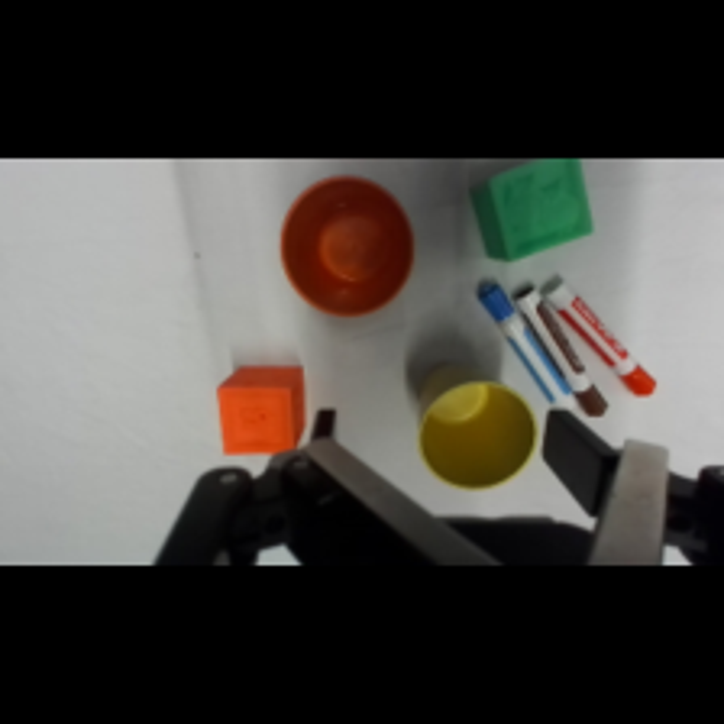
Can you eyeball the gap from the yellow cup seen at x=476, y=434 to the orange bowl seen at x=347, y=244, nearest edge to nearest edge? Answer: 2.7 in
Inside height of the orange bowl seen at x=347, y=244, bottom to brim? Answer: 3.0 in
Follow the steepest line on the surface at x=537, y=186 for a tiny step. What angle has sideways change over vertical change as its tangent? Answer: 89°
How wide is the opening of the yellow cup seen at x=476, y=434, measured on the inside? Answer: 2.9 in
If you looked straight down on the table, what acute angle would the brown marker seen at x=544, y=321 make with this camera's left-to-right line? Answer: 54°
